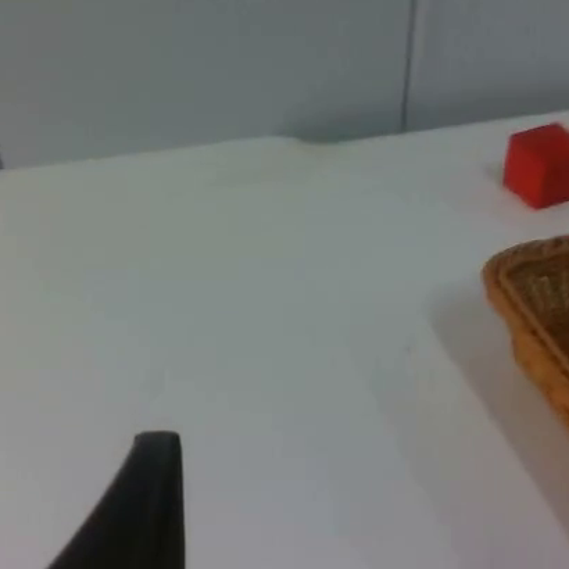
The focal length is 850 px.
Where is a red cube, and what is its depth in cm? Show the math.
Location: (547, 160)
Opposite edges: (538, 128), (558, 203)
Apparent size = sqrt((558 - 538)^2 + (203 - 128)^2) = 78 px
True size ≈ 6.5 cm
Depth = focal length * true size / apparent size = 850 * 6.5 / 78 = 70.8 cm
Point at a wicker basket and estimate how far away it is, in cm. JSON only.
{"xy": [562, 292], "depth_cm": 58.3}
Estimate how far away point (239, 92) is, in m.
0.805
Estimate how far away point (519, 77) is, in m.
0.847
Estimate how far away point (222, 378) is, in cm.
59.1
